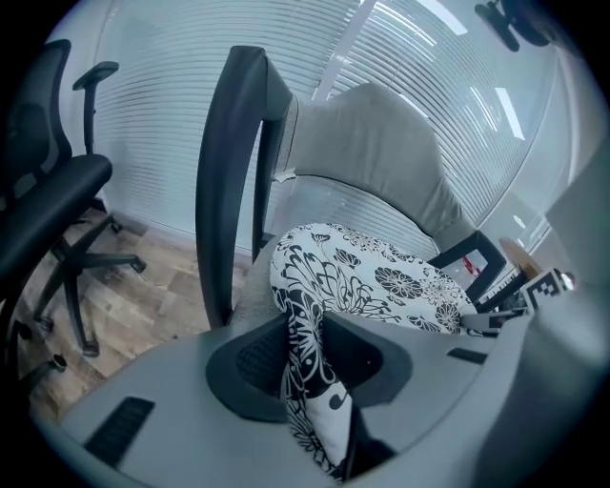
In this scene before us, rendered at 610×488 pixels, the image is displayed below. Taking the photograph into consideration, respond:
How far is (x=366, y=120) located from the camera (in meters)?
0.233

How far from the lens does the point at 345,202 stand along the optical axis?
523 mm

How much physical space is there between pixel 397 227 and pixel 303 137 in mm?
608

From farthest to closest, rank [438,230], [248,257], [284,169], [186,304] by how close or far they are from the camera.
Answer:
1. [248,257]
2. [186,304]
3. [438,230]
4. [284,169]

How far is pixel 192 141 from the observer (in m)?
0.349

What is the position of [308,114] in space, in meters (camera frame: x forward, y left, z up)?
(0.155, -0.003, 0.173)

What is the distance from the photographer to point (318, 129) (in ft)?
0.647

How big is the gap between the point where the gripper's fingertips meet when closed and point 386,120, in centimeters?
39.4

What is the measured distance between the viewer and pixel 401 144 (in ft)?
0.888

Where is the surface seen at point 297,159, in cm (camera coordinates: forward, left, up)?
(20.8, 1.3, 13.2)

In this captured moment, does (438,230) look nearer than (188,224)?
Yes

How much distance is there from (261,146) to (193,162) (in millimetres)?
472

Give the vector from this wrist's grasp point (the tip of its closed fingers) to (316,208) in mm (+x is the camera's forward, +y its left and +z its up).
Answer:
(426, -34, 188)

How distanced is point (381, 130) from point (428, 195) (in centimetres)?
20.8

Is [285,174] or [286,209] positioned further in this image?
[286,209]

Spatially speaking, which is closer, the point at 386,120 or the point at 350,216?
the point at 386,120

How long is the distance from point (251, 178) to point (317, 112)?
0.347m

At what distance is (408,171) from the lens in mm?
301

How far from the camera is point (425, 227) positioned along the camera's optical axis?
12.95 inches

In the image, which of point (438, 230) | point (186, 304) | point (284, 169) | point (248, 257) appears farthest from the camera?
point (248, 257)

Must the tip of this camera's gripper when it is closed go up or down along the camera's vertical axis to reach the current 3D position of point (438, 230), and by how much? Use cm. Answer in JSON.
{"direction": "up", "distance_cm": 8.9}

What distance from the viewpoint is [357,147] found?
267 mm

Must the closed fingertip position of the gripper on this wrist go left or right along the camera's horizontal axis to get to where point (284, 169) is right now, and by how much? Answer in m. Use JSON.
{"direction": "left", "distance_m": 0.039}

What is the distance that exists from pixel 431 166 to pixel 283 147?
38.2 centimetres

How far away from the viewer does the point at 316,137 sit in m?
0.208

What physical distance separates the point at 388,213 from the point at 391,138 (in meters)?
0.348

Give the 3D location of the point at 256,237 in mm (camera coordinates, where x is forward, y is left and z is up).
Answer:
(261, 92, 11)
